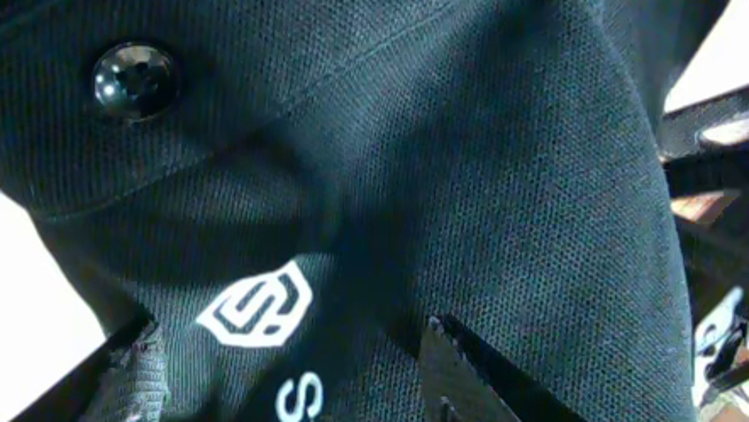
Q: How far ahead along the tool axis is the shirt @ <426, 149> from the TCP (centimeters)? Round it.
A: 2 cm
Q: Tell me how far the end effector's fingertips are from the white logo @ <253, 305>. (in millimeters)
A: 9 mm
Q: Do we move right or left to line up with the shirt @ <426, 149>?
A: Right
